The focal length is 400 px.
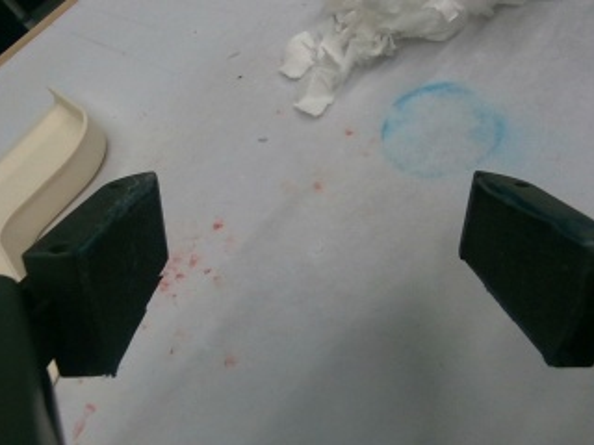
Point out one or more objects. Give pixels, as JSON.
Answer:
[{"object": "dustpan handle", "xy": [13, 195]}]

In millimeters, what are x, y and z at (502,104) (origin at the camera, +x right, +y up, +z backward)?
(79, 46, -156)

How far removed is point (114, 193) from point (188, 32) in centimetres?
21.9

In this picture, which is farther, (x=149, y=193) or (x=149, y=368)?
(x=149, y=368)

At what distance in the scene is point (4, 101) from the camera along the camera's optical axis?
32.0 cm

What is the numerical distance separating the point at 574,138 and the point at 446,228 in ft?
0.180

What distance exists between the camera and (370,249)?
143 millimetres

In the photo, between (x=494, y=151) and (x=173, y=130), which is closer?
(x=494, y=151)

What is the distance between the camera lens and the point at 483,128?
15.3 centimetres

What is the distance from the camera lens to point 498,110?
0.155 metres

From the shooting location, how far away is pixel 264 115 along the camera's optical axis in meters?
0.200

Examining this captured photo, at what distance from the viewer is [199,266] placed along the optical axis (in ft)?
0.542

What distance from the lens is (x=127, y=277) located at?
0.085 metres

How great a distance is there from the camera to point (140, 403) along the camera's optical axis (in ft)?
0.467

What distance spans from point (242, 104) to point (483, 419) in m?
0.173

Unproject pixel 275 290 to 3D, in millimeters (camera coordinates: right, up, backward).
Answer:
(-8, -25, -148)

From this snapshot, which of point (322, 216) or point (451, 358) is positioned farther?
point (322, 216)

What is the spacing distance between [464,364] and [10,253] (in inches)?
7.62
